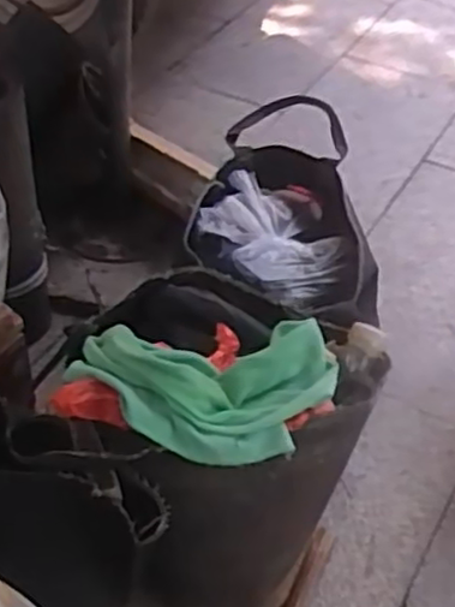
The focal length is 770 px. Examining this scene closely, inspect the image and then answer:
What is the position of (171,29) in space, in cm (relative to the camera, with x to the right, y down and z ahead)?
(-14.0, -65.1, 190.9)

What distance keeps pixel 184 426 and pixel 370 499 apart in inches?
14.21

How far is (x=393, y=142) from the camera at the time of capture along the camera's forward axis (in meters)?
1.58

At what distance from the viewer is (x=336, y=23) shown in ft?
6.49

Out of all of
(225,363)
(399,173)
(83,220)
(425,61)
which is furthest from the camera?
(425,61)

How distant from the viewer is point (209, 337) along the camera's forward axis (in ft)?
2.72

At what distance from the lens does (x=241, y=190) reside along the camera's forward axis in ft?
3.48

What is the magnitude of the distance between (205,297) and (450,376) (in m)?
0.45

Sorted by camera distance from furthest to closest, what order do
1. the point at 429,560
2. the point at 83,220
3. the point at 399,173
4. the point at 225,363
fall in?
1. the point at 399,173
2. the point at 83,220
3. the point at 429,560
4. the point at 225,363

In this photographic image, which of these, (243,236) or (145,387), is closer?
(145,387)

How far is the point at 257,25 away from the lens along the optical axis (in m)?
1.96

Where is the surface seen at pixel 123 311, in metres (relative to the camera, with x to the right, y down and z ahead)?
(-0.113, 0.010, 0.827)

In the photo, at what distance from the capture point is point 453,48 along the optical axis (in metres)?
1.87

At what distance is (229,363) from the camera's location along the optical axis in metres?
0.80

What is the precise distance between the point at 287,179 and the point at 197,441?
505 millimetres

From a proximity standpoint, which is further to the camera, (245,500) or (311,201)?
(311,201)

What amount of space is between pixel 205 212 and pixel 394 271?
0.40 meters

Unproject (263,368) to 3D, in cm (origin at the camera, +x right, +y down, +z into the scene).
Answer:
(3.4, 6.4, 75.6)

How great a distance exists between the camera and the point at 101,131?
3.974 feet

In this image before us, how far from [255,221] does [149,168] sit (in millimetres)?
296

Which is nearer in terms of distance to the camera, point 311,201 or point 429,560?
point 429,560

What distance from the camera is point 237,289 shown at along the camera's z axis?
2.872 ft

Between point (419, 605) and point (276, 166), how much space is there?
59.5 cm
